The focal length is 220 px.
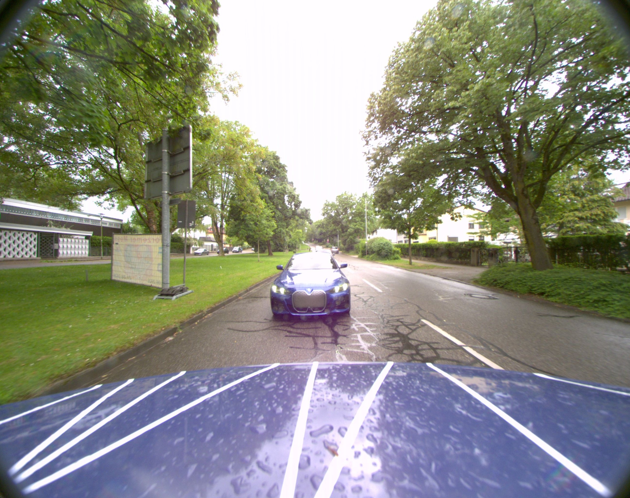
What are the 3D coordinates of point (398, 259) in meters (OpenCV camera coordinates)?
(9.26, 0.87, 24.85)

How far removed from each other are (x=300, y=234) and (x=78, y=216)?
41.8 meters

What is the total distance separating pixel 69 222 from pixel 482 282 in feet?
148

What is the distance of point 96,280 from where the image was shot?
351 inches

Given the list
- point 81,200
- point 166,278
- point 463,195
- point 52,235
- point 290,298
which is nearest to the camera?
point 290,298

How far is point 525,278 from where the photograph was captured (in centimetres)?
789

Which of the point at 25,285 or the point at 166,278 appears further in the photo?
the point at 25,285

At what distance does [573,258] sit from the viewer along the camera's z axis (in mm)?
10359

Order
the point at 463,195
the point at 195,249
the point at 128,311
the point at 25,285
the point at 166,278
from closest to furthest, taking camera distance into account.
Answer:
1. the point at 128,311
2. the point at 166,278
3. the point at 25,285
4. the point at 463,195
5. the point at 195,249

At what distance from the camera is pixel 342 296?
4.93 m

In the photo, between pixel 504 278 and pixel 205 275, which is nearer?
pixel 504 278

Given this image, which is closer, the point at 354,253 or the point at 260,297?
the point at 260,297

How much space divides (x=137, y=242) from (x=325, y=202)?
47.0m

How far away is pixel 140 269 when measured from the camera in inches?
296

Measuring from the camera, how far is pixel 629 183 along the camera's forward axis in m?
8.69

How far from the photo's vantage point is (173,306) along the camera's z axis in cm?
602

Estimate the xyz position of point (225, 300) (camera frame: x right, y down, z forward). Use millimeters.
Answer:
(-2830, 1531, 6912)

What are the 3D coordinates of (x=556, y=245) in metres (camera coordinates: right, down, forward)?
(11.92, -0.31, 10.97)

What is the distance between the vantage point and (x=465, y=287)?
9.74 meters

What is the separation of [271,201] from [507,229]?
92.4ft

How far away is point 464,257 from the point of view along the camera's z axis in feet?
57.6

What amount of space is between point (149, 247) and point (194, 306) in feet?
9.57

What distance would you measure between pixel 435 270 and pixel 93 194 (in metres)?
22.9
